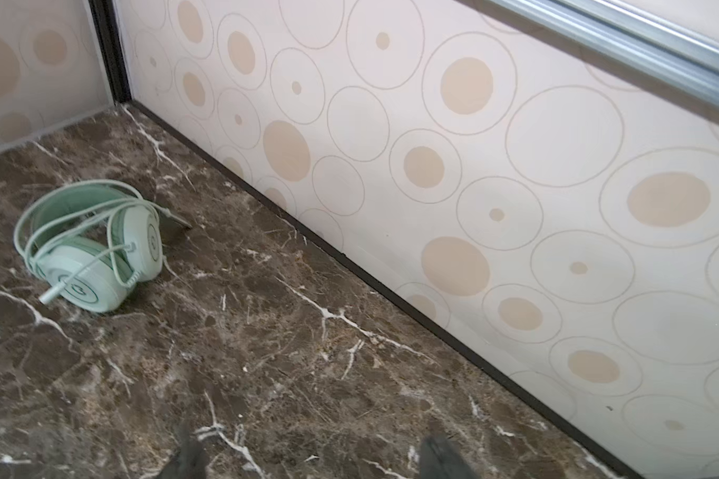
Along the tool's pointing axis, how far past the tip is the mint-green headset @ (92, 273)? Report lengths in cm. Roughly is fine. 31 centimeters
How much lateral travel brings the tool tip in line with the mint-green headset? Report lengths in cm. Roughly is fine. left 26 centimeters
